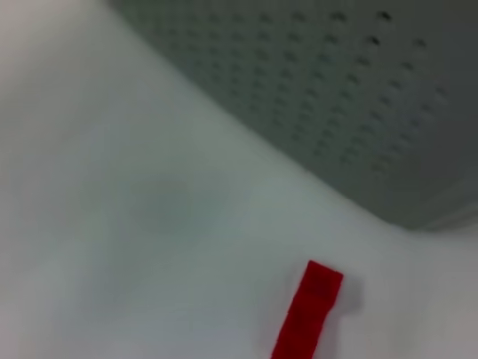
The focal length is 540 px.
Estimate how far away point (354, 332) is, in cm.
23.4
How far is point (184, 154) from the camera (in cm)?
25.6
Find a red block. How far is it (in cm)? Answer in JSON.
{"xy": [316, 293], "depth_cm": 23.3}
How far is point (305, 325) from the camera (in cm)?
22.9
